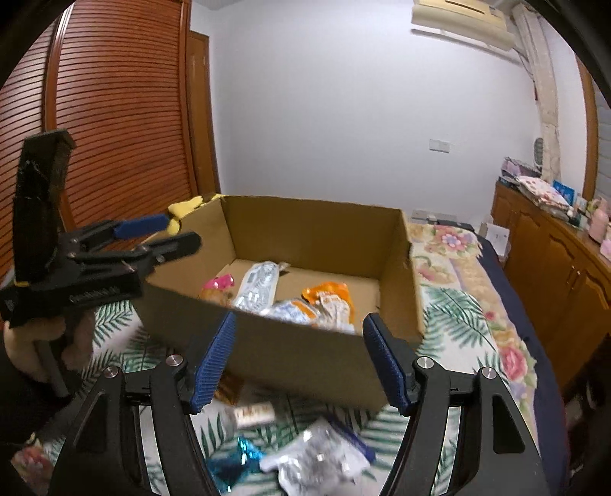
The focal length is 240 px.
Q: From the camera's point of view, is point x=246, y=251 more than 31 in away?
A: No.
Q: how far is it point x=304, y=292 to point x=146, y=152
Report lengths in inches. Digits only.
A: 36.1
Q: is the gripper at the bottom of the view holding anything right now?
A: no, its jaws are open and empty
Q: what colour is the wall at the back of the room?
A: the back wall is white.
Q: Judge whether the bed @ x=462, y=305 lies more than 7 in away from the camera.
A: Yes.
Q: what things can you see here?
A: cardboard box, small packets, leafy bedding, wooden cabinet, air conditioner
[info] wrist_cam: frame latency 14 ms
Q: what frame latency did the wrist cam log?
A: the log shows a frame latency of 14 ms.
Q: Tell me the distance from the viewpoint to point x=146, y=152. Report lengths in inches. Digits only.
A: 30.4
